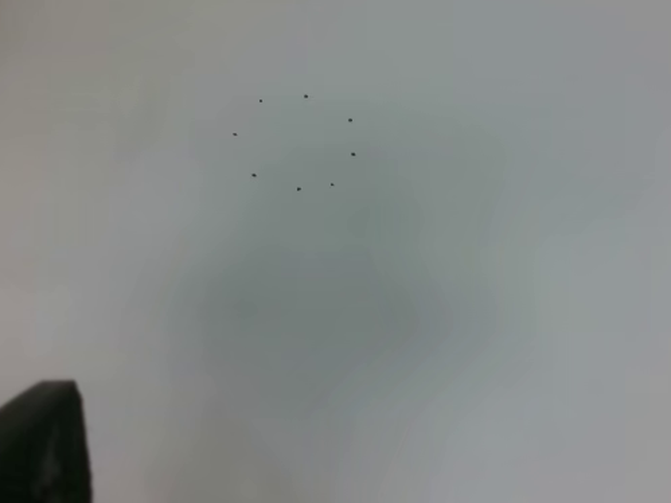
Looking at the point at column 553, row 70 and the point at column 519, row 338, the camera sits closer to the point at column 519, row 338.
The estimated depth of the point at column 629, row 365 from the camera is 43.8cm.
The point at column 45, row 168 lies at roughly 50.2cm from the camera.
The z-distance from the camera to the point at column 258, row 144 is 52.5cm.
Looking through the camera, the point at column 503, row 281 is about 46.8cm away.
